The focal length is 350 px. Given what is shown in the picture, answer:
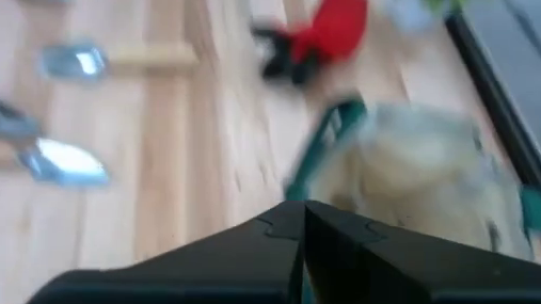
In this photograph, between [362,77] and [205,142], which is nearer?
[205,142]

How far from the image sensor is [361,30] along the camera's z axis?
1.243 feet

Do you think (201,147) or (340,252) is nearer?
(340,252)

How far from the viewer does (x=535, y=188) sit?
0.363 metres

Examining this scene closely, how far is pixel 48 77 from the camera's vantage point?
0.365 m

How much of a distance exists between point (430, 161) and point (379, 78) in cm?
20.8

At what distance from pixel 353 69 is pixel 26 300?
0.395m

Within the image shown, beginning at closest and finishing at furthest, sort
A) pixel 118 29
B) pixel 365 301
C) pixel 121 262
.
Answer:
1. pixel 365 301
2. pixel 121 262
3. pixel 118 29

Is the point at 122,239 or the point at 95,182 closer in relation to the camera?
the point at 122,239

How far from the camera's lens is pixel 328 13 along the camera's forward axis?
371 millimetres

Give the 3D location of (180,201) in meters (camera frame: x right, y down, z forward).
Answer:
(-0.083, 0.045, 0.320)

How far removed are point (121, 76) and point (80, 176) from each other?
121mm

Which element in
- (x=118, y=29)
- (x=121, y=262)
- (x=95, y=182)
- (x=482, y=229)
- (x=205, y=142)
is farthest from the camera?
(x=118, y=29)

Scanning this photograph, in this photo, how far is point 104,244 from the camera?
0.293 meters

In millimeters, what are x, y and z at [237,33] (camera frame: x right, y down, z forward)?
(-41, -146, 430)

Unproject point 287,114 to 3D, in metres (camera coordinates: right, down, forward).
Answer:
(0.019, -0.041, 0.381)

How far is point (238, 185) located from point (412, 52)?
11.58 inches

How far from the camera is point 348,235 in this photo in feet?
0.227

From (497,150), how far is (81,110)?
45.4 cm

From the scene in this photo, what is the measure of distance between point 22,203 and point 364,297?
0.334 m

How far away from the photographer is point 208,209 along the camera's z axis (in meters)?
0.319

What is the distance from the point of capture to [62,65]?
373 mm

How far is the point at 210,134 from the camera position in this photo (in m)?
0.357
